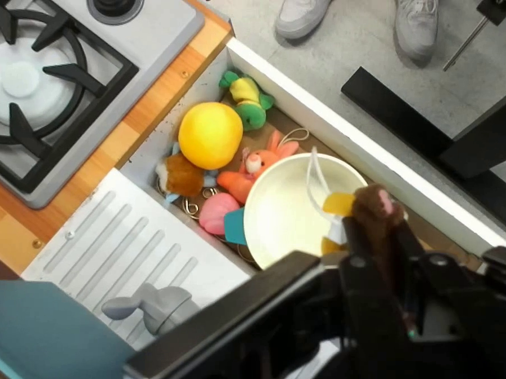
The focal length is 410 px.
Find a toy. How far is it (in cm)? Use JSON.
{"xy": [255, 102], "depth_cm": 43.1}
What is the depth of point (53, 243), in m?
0.34
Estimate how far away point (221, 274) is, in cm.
34.8
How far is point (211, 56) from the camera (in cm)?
37.5
